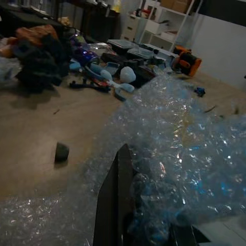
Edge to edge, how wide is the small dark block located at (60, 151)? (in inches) around 0.7 inches
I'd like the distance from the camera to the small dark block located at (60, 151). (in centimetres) around 28.5 centimetres
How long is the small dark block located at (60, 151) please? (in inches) around 1.0 inches
